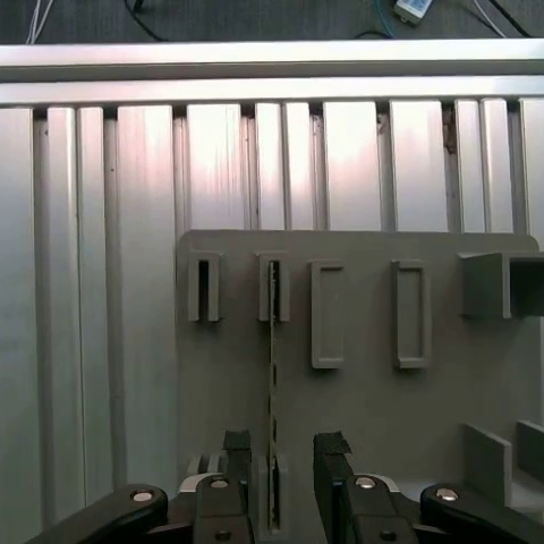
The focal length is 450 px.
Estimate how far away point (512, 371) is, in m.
0.253
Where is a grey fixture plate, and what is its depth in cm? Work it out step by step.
Location: (468, 371)
Edge pixels: (179, 387), (540, 387)
Size in the image = 540 - 179 = 361 px
Physical size ≈ 20.4 cm
Distance from the camera = focal length × physical size / size in the image = 450 × 20.4 / 361 = 25.4 cm
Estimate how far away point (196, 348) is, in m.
0.248
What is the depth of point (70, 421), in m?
0.250
